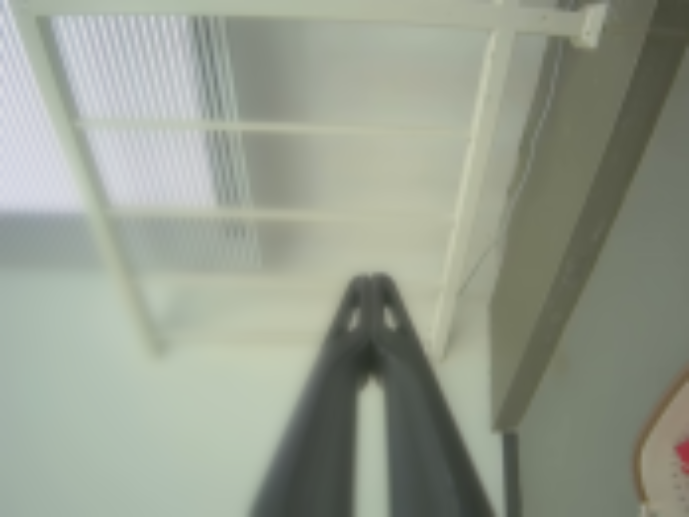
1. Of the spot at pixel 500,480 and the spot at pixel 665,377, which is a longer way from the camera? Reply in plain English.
The spot at pixel 500,480, it's more distant.
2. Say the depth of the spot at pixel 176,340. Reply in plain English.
It's about 1079 mm away.
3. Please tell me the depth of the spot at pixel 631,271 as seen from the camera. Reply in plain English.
About 583 mm.
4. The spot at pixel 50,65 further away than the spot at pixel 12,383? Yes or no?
No
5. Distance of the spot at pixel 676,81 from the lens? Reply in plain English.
Its depth is about 487 mm.
